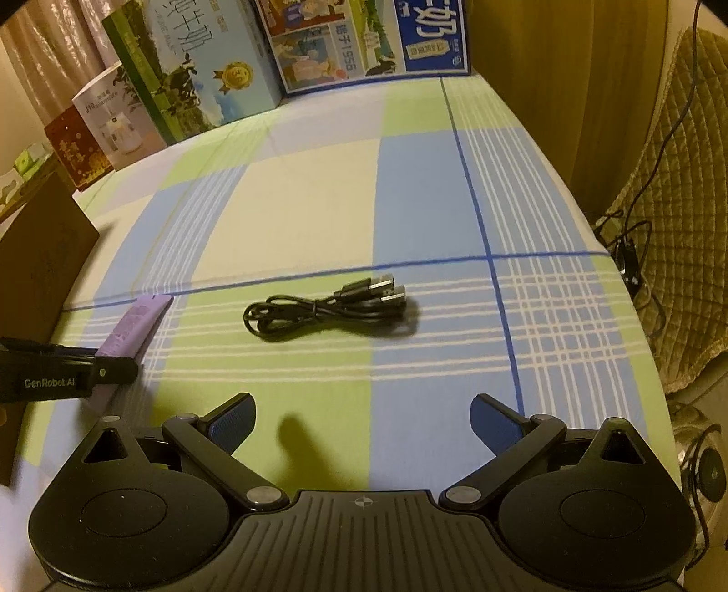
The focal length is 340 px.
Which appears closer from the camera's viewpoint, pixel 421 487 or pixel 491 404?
pixel 491 404

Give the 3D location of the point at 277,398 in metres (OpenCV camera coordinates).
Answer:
(-0.048, 0.046, 0.178)

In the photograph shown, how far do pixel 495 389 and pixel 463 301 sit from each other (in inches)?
2.17

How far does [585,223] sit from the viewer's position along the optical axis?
20.4 centimetres

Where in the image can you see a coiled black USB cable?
(326, 310)

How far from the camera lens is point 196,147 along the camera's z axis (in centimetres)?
39.9

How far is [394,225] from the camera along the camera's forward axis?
0.23 metres

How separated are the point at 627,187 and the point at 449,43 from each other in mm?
494

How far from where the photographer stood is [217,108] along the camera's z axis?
39.8 cm

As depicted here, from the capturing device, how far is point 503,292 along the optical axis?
0.617 ft

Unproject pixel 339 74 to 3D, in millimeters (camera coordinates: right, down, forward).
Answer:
(-37, -341, 397)

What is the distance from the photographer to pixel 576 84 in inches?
17.09

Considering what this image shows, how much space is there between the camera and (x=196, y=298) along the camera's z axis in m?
0.23

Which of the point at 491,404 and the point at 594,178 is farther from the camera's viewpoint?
the point at 594,178

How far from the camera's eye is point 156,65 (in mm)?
315

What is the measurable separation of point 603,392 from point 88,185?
0.79 m

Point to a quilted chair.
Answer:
(683, 181)

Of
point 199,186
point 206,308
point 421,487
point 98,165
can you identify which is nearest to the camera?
point 421,487

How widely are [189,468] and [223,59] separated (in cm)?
48.8
